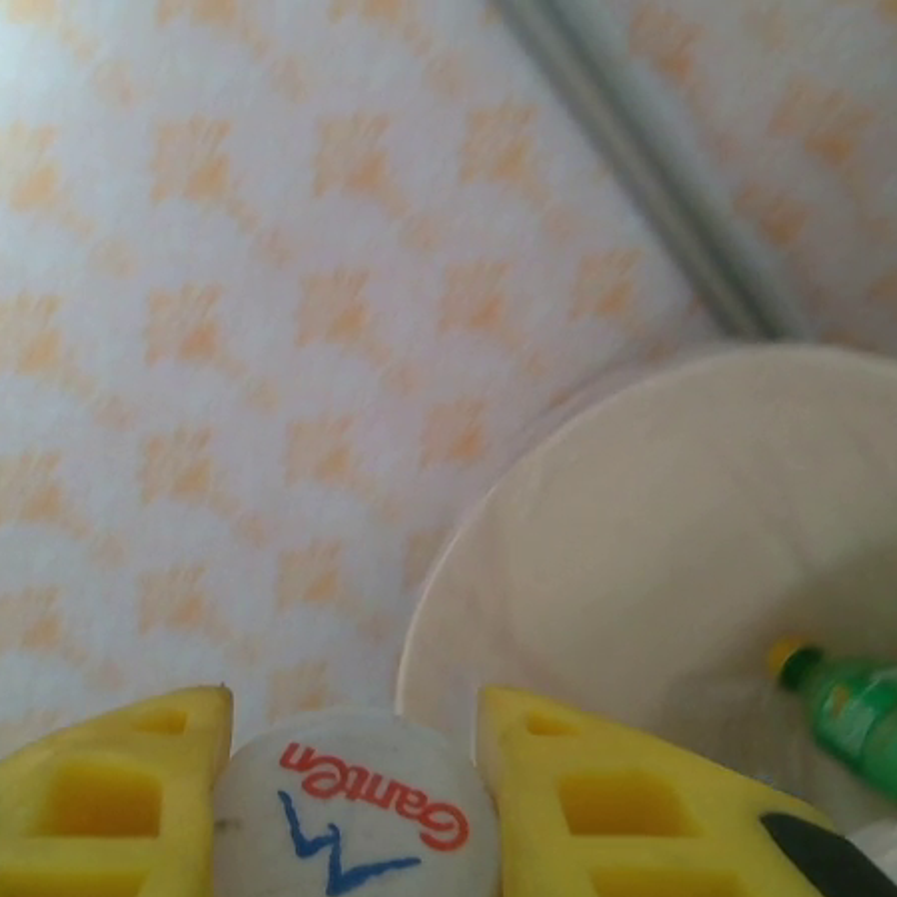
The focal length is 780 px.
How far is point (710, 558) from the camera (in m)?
0.458
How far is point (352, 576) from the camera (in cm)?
55.8
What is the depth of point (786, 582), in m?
0.457
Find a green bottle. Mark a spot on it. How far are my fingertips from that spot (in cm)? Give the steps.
Where the fingertips would meet: pixel (368, 726), depth ≈ 9.3 cm
Green bottle: pixel (884, 720), depth ≈ 38.3 cm
Ahead = object depth - fingertip depth = 38.3 - 9.3 = 29.0 cm
Right of the fingertips ≈ 25.6 cm
Down from the fingertips ≈ 10.7 cm
Total distance = √(ahead² + right² + down²) = √(29.0² + 25.6² + 10.7²) = 40.1 cm
